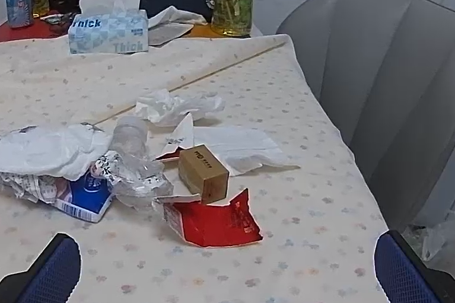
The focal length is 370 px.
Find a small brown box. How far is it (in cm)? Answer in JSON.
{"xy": [203, 174], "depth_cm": 30.8}
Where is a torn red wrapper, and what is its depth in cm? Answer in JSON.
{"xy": [203, 225], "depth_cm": 29.4}
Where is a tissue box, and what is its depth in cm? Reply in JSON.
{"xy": [95, 32], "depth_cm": 56.3}
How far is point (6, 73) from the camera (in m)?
0.460
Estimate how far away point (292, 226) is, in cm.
30.3
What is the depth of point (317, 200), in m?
0.337
